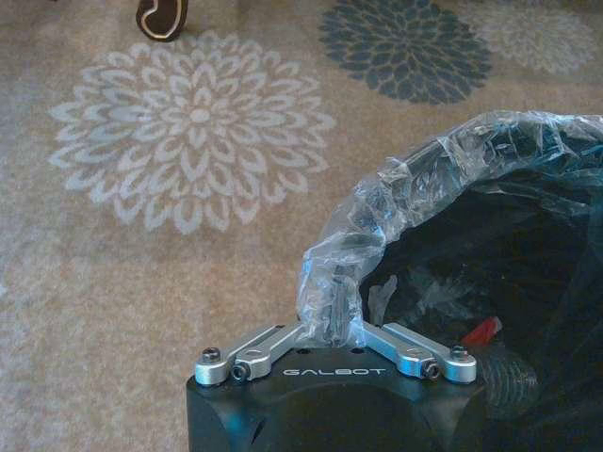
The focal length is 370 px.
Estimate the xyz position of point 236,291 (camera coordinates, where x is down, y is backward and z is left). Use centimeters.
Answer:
(7.9, -48.9, 8.9)

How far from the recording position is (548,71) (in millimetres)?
812

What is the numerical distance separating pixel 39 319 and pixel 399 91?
687mm

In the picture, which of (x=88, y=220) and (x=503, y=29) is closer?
(x=88, y=220)

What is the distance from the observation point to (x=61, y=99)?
0.606m

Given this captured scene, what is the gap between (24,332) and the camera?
0.433m

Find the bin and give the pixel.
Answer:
(509, 273)

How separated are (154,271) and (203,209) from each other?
113 millimetres

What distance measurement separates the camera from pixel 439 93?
0.729 metres

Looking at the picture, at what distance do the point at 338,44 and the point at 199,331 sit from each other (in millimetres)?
627

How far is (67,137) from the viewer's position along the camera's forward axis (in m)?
0.572

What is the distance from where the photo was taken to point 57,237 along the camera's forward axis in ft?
1.618

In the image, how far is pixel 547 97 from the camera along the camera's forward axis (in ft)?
2.513

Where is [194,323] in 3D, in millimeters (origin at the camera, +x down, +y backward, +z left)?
(115, -463, 136)

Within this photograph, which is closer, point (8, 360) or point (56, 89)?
point (8, 360)

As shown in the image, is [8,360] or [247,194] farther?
[247,194]

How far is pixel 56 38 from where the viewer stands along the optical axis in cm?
67.0

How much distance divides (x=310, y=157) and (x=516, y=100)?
468 mm
